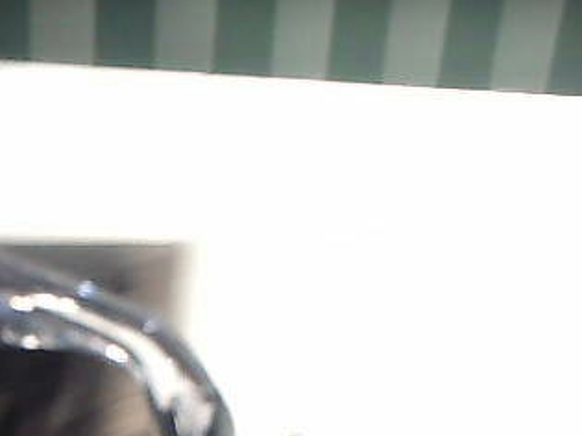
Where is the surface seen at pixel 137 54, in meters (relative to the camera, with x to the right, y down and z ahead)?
(-0.101, -0.107, 0.550)

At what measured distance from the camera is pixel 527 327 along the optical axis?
16.63 inches

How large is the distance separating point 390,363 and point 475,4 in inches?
10.75

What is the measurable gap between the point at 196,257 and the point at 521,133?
254 millimetres

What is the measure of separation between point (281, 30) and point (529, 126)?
7.34 inches

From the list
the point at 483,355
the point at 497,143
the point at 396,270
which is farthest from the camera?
the point at 497,143

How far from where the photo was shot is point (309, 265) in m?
0.470

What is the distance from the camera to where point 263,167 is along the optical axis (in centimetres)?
57.7

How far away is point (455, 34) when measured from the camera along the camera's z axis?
1.830 ft

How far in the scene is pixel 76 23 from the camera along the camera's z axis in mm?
537

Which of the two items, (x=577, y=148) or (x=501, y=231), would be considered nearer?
(x=501, y=231)

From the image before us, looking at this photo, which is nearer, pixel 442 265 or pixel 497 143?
pixel 442 265

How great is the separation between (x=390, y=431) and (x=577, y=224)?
0.243 m

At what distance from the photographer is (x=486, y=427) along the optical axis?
1.169 feet

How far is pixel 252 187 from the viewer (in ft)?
1.821

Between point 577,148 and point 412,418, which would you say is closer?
point 412,418

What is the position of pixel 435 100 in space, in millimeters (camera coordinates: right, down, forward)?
(100, -81, 573)

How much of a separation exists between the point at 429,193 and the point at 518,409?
21.6 centimetres

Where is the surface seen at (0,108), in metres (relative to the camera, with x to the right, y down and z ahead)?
(-0.185, -0.071, 0.544)

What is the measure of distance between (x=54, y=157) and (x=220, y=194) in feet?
0.378

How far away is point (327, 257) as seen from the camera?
477mm

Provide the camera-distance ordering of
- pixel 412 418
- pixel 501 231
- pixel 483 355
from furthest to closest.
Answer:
pixel 501 231, pixel 483 355, pixel 412 418

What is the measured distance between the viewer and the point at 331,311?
42.9 cm
